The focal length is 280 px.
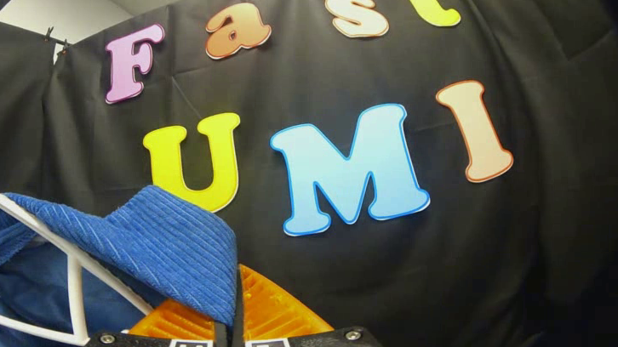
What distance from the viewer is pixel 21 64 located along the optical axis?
600mm

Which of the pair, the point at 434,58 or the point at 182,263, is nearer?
the point at 182,263

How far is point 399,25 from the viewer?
78.9 centimetres

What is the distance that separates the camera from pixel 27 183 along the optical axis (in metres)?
0.625

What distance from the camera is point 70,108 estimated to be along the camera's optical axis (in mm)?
765

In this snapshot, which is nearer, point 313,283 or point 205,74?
point 313,283

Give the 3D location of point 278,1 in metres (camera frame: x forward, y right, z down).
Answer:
(0.829, -0.066, -0.722)

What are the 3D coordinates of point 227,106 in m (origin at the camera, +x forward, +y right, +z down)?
(0.835, -0.260, -0.247)

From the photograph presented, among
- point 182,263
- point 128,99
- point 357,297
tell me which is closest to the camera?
point 182,263

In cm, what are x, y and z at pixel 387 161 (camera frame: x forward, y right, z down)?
(73.9, 22.2, -3.3)

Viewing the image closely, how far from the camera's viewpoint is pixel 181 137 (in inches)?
31.90

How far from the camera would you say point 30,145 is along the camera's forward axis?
2.161ft

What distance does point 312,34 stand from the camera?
0.808 m

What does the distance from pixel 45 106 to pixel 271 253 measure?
117.1 centimetres

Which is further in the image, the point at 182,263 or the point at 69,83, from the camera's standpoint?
the point at 69,83

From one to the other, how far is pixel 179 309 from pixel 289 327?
4.6 centimetres

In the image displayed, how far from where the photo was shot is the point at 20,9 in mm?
639

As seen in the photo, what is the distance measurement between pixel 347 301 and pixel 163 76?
104.4 centimetres

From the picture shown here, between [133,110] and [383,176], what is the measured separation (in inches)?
35.29

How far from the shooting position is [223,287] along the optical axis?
0.107 meters

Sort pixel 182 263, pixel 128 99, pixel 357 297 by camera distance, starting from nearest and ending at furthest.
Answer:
pixel 182 263, pixel 357 297, pixel 128 99

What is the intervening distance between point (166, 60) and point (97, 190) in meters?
0.618

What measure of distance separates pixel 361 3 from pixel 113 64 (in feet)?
3.403
